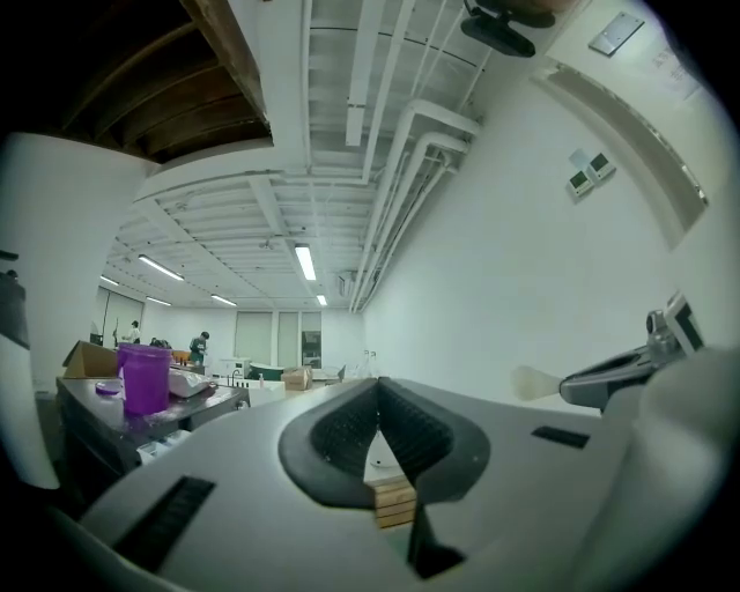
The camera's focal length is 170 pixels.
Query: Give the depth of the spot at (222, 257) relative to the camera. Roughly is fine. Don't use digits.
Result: Two hundred sixty centimetres.
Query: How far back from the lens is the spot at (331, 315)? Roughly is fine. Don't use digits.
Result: Four hundred sixty-nine centimetres.
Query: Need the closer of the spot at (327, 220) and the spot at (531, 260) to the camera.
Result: The spot at (531, 260).
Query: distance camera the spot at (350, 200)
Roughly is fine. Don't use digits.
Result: One hundred eighty-four centimetres.
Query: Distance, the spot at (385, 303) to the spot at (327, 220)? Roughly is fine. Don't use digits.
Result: One hundred sixty-nine centimetres.
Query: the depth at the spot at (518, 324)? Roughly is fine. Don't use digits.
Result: Seventy-one centimetres.
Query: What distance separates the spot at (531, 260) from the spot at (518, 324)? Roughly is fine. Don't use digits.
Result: Thirty-one centimetres.
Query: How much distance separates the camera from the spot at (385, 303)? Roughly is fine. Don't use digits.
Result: Three hundred eight centimetres.
